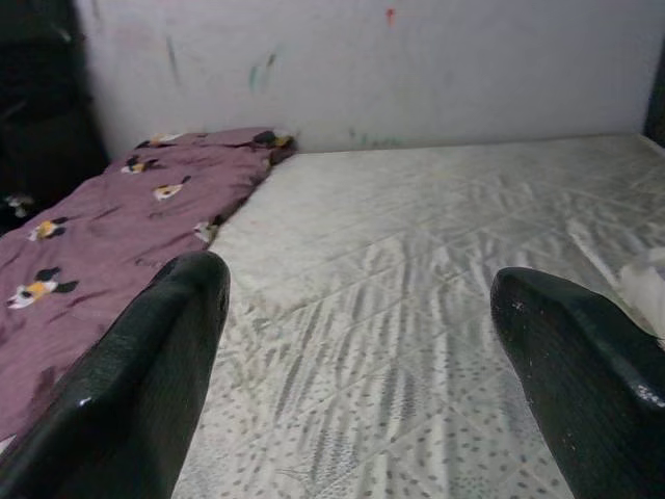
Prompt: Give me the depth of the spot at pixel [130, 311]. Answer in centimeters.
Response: 7.3 cm from the camera.

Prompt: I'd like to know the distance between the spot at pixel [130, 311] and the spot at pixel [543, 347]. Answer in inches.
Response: My estimate is 3.0 in.

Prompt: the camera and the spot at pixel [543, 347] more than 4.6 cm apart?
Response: Yes

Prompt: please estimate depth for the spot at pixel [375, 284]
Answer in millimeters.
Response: 750 mm from the camera.

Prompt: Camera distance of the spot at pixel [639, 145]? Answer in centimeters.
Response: Roughly 112.4 cm from the viewpoint.

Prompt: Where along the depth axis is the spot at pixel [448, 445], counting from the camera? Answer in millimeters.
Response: 475 mm, roughly.

